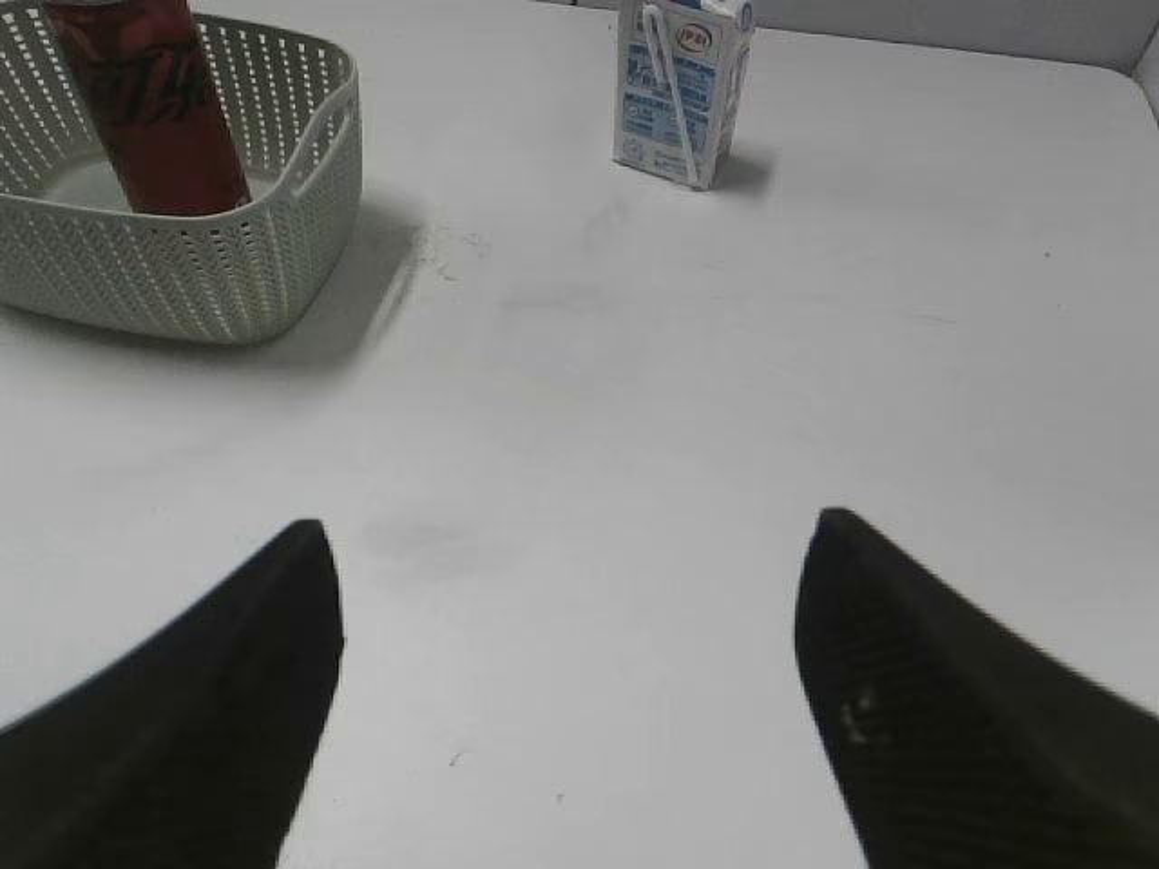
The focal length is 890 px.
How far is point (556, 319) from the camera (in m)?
0.46
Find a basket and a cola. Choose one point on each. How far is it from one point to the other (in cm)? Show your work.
Basket: pixel (198, 272), depth ≈ 38.4 cm
Cola: pixel (156, 109), depth ≈ 38.2 cm
Offset across the image ≈ 7.1 cm
Depth offset = 38.4 - 38.2 = 0.2 cm
Straight-line distance = √(offset across the image² + depth offset²) = √(7.1² + 0.2²) = 7.1 cm
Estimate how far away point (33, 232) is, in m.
0.37
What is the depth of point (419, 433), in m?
0.41
